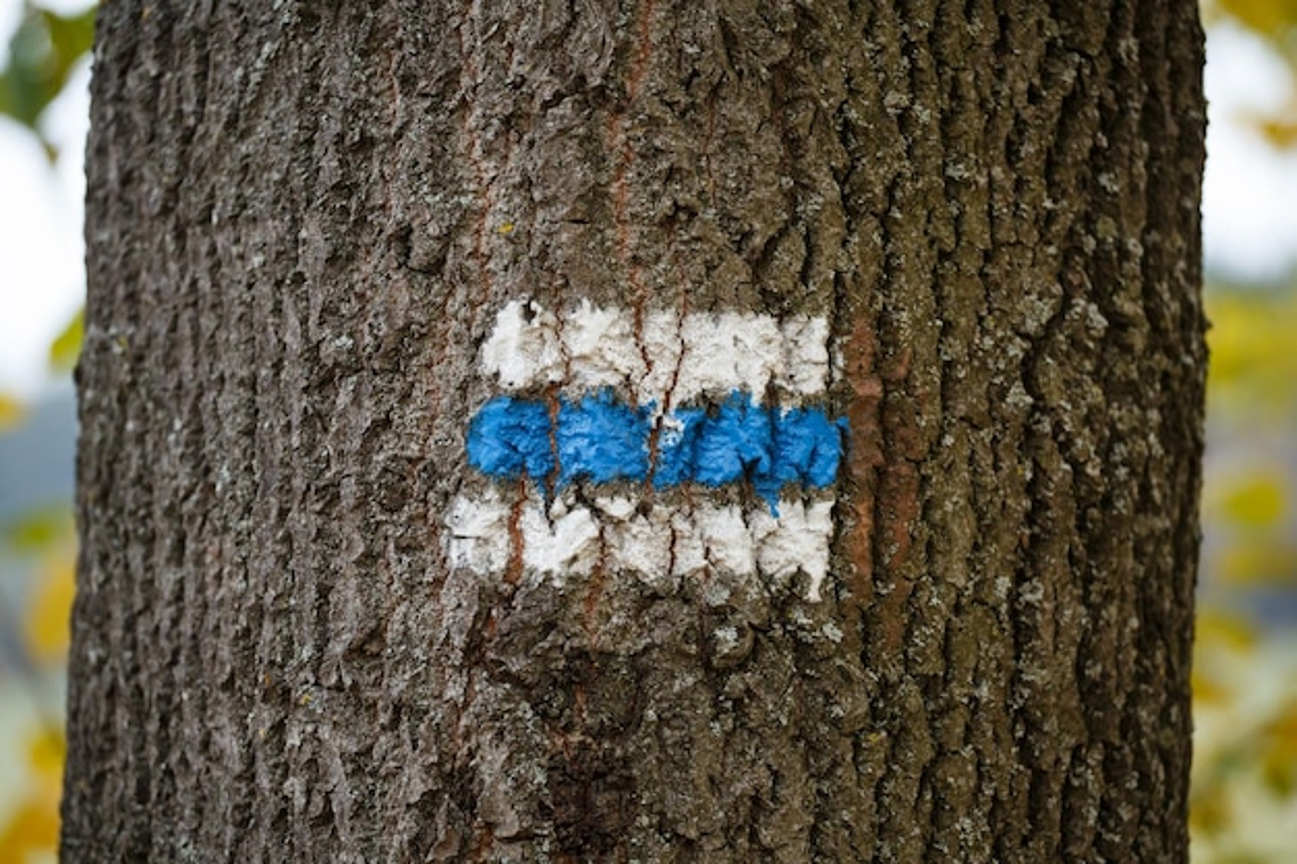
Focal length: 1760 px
Need to know how long the blue painted stripe at (680, 442) is before moving on. Give it in centimetres.
10.0 cm
What's your best estimate of how long the white painted stripe at (643, 537) is (centimetres)?
10.2 cm
Guess the length of the painted trail marker at (651, 446). Give it in centimetres.
10.0 cm
Determine the distance from the painted trail marker at (651, 446) to the white painted stripe at (643, 537). Give it in centimetres.
2.4 cm
